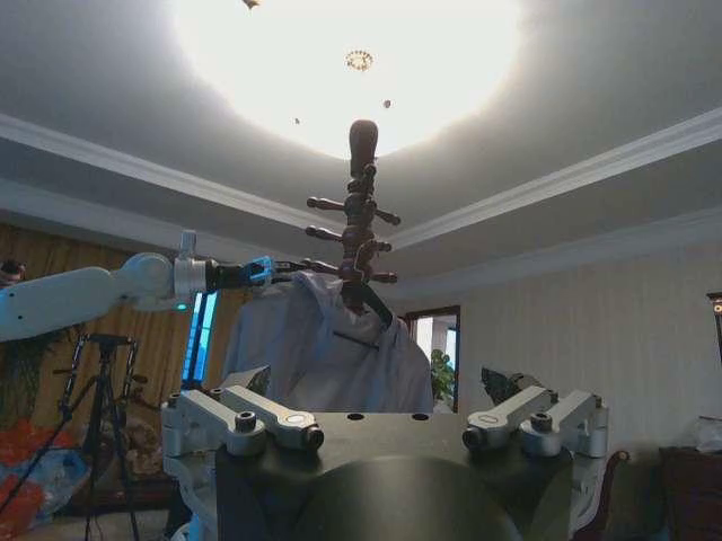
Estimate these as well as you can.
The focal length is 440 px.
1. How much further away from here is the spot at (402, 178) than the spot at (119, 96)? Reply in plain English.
That's about 0.70 m.
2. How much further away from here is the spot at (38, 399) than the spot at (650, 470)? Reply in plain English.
That's about 1.11 m.
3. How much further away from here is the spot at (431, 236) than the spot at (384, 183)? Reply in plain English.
That's about 0.67 m.
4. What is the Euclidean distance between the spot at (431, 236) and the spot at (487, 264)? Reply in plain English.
I get 1.00 m.
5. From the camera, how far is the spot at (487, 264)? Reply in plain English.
Maybe 4.76 m.
